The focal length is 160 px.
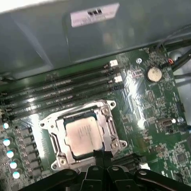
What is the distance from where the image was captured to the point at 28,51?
0.13 metres

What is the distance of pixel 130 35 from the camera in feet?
0.53

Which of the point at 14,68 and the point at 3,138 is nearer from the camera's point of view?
the point at 14,68

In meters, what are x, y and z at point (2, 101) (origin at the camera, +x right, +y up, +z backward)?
(-0.112, -0.007, -0.185)

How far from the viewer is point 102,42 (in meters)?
0.16

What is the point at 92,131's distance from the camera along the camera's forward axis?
0.658 feet

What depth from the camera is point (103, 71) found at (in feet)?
0.69

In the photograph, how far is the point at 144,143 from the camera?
21.7 cm

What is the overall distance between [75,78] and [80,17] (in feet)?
0.37

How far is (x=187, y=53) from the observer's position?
237mm

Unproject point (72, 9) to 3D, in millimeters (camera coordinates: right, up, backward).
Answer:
(-13, 48, -87)

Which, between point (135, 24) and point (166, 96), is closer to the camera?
point (135, 24)

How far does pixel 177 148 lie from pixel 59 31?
217 mm

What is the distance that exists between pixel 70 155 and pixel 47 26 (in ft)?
0.51

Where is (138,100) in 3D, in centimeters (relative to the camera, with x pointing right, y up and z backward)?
(5.9, -0.7, -21.8)

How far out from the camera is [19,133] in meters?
0.20

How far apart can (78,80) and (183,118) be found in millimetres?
158

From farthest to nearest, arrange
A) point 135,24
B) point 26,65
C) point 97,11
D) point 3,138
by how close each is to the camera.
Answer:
1. point 3,138
2. point 26,65
3. point 135,24
4. point 97,11

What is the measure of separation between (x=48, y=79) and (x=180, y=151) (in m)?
0.21

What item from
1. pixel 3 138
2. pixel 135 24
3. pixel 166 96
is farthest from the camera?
pixel 166 96

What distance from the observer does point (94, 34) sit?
131 millimetres

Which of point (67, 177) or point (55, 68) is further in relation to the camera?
point (55, 68)

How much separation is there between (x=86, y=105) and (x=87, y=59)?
0.06 m
